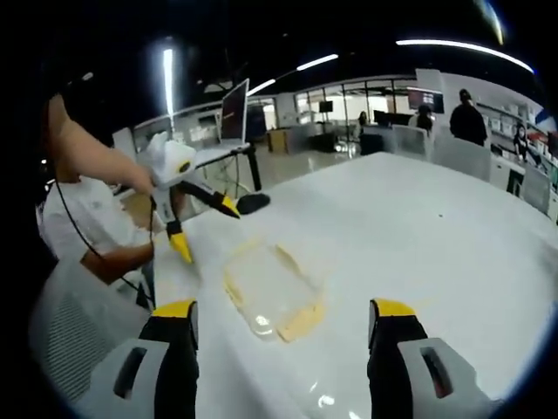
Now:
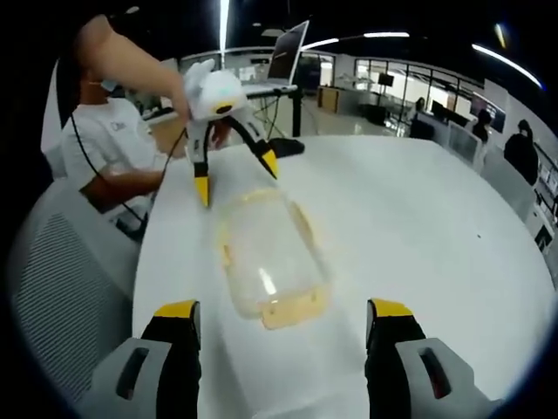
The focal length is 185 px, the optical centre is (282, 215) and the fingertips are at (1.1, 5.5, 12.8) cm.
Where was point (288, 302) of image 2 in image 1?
[297, 317]
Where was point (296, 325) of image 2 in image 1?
[308, 331]
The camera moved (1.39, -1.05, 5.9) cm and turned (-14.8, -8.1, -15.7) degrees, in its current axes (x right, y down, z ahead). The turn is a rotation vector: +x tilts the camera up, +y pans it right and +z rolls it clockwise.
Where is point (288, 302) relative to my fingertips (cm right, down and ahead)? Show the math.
In image 1: (297, 317)
Lens distortion: too large to triangulate
Depth by eye: about 17.3 cm
Right of the camera: about 0.6 cm
Down from the camera: about 8.9 cm
Offset = (right, down, depth) - fingertips = (0.6, 8.9, 17.3) - (1.1, 5.5, 12.8) = (-0.5, 3.4, 4.5) cm
Is that point where the fingertips would close? no
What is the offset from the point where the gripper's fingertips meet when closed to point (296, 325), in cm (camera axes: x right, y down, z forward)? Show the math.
In image 1: (308, 331)
Lens distortion: too large to triangulate
Depth by eye: about 15.5 cm
Right of the camera: about 1.3 cm
Down from the camera: about 10.6 cm
Offset = (right, down, depth) - fingertips = (1.3, 10.6, 15.5) - (1.1, 5.5, 12.8) = (0.2, 5.1, 2.7) cm
Is that point where the fingertips would close? no
